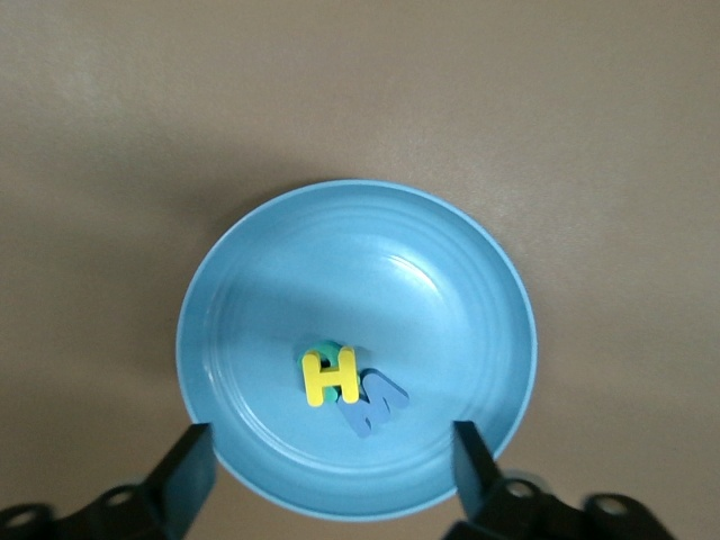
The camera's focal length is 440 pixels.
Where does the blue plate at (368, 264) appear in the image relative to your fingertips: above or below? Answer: Above.
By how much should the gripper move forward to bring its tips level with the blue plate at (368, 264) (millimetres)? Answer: 91 millimetres.
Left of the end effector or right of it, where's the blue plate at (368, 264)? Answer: Right.
